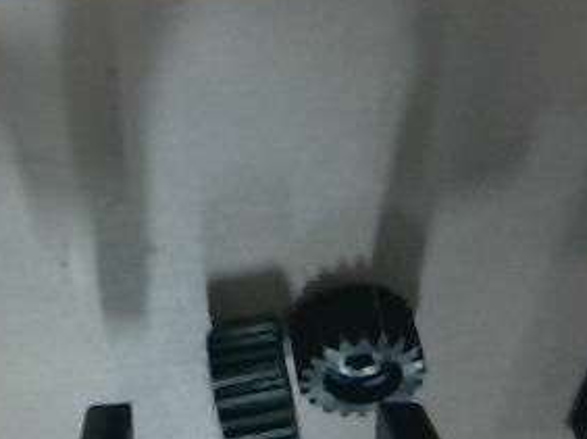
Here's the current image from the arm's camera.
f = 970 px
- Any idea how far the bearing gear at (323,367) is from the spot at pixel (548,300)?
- 4.2 centimeters
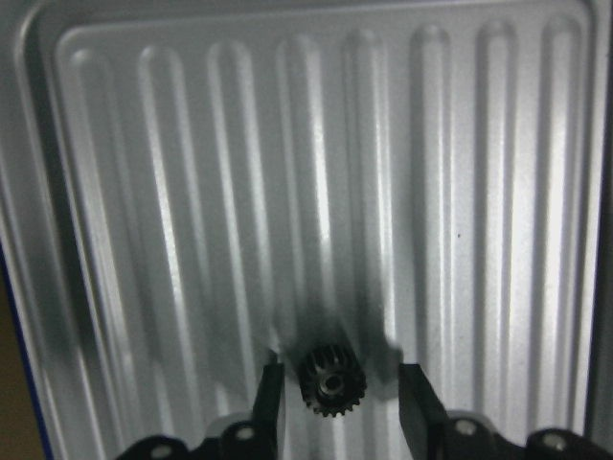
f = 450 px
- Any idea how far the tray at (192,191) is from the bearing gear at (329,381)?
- 7.7 centimeters
